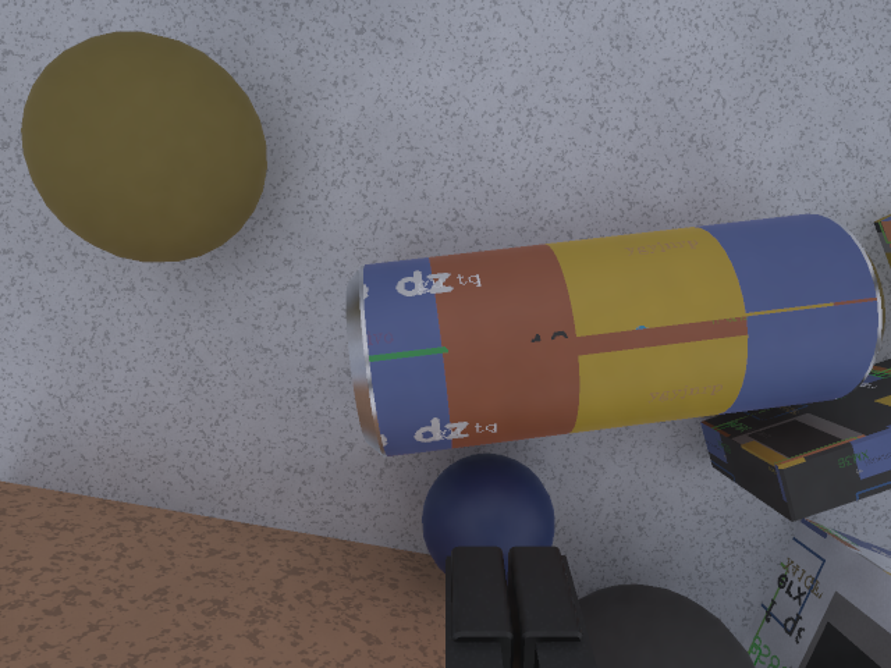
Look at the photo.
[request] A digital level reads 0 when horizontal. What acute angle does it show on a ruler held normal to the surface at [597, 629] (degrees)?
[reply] 11
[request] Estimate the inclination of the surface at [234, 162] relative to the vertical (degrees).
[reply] 27
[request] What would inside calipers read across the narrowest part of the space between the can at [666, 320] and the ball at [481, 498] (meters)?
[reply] 0.008
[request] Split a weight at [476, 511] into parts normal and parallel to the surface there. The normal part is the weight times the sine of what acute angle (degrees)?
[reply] 55
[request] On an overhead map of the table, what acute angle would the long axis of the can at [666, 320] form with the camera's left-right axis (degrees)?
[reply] 7
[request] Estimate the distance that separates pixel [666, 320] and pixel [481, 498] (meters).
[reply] 0.068
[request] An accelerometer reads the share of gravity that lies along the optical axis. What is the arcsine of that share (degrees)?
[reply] 82
